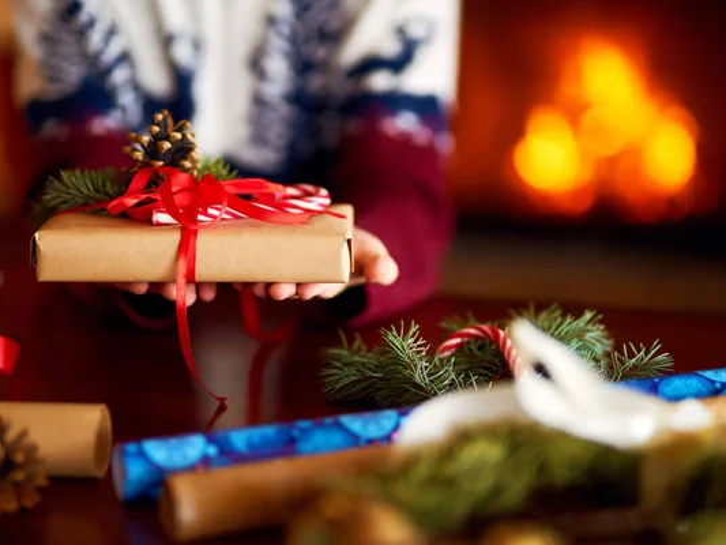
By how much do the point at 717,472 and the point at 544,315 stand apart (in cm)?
27

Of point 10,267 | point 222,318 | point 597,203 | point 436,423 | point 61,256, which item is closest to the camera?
point 436,423

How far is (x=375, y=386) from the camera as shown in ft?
2.05

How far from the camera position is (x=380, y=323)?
34.1 inches

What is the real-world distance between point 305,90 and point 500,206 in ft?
2.99

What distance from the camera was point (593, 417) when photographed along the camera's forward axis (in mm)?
444

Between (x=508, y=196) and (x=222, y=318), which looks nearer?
(x=222, y=318)

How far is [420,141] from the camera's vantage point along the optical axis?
1.10 meters

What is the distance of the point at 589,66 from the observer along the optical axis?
6.30 feet

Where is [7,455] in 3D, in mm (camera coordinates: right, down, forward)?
(-190, 98, 488)

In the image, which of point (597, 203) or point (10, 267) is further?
point (597, 203)

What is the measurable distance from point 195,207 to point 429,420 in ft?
0.84

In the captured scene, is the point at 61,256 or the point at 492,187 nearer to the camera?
the point at 61,256

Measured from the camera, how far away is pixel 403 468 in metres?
0.40

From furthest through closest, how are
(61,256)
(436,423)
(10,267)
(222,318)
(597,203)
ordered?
(597,203)
(10,267)
(222,318)
(61,256)
(436,423)

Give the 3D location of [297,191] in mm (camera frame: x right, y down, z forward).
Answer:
(-50, -62, 700)

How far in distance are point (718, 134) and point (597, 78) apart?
276mm

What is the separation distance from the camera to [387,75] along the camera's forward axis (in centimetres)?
110

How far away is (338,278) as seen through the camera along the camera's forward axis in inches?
24.5

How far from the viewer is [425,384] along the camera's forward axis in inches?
23.4

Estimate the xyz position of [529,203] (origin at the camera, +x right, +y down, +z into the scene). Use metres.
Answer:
(0.36, -0.15, 2.00)

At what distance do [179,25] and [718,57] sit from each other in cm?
122

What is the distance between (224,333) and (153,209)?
0.75ft
